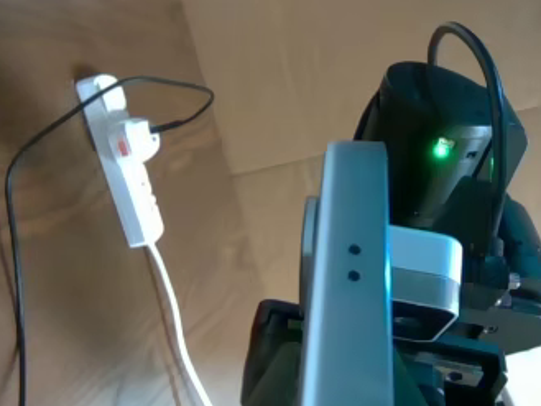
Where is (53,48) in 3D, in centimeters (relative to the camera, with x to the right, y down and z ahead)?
(-23.4, -16.9, 60.4)

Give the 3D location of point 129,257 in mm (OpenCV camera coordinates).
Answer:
(-166, 64, 663)

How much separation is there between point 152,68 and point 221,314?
407 mm

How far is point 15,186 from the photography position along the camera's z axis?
507 millimetres

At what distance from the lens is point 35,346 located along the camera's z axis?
19.30 inches

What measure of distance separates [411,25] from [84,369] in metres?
0.75

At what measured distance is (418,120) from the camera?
0.728 ft

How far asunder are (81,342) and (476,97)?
1.491ft

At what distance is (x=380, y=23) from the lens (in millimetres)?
938

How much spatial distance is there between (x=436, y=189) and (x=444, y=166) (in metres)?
0.01

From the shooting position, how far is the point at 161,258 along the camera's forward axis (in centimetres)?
73.7

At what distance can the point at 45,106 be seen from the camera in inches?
22.35

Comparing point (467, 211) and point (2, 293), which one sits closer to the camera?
point (467, 211)

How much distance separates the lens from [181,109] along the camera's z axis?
0.92 meters

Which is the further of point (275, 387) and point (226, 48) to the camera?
point (226, 48)

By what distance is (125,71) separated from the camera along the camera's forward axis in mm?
751

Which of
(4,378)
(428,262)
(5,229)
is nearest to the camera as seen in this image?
(428,262)

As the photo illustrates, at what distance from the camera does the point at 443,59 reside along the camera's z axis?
3.014ft

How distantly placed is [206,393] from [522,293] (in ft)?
2.01

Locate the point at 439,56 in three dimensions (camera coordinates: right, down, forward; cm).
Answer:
(30.3, -26.2, 92.0)

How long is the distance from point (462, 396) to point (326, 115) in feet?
2.71

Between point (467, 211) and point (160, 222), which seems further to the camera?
point (160, 222)

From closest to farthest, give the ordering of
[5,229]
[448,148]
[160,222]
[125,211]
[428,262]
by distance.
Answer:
[428,262] < [448,148] < [5,229] < [125,211] < [160,222]
